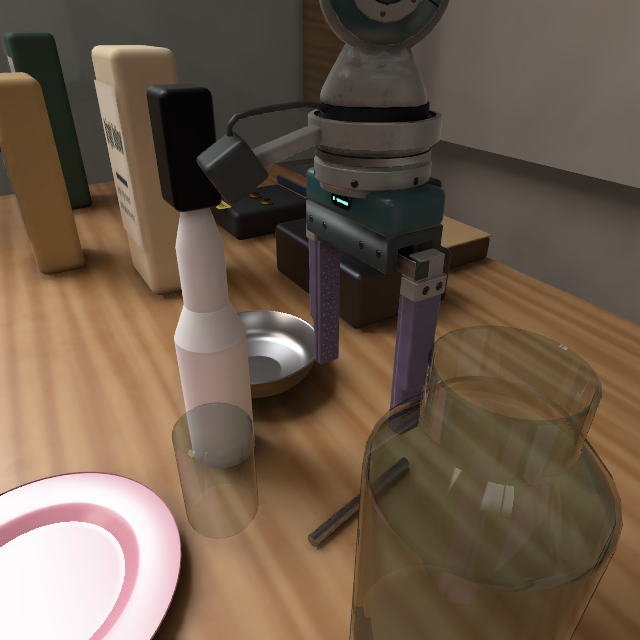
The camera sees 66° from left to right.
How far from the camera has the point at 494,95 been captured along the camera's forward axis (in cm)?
149.1

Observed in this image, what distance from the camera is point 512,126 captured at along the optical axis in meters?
1.467

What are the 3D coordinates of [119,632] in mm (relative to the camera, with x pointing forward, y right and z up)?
(322, -130, -203)

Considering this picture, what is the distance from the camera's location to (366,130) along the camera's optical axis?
232 mm

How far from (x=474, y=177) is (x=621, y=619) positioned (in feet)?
5.969

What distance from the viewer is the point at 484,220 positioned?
6.435 ft

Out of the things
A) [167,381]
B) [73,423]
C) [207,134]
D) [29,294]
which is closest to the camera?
[207,134]

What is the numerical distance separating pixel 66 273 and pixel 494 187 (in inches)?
61.93

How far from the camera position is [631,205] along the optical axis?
1.480m

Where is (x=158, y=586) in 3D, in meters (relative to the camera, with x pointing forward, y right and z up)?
(0.348, -0.113, -0.187)

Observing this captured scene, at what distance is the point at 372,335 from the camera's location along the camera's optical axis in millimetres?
662

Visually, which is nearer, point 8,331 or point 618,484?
point 618,484

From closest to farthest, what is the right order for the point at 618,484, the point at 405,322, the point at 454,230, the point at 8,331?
1. the point at 405,322
2. the point at 618,484
3. the point at 8,331
4. the point at 454,230

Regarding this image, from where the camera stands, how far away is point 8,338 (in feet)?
2.125

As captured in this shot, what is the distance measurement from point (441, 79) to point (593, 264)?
0.790 metres

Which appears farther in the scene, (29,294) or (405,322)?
(29,294)

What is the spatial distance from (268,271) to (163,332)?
23.0 cm

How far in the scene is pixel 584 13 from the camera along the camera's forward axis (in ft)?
3.995

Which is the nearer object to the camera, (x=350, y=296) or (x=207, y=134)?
(x=207, y=134)

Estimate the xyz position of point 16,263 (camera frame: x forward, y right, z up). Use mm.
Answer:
(850, -520, 97)

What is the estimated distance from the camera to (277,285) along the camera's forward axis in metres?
0.787

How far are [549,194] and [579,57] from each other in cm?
51.6

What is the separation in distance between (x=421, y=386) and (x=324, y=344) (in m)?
0.094
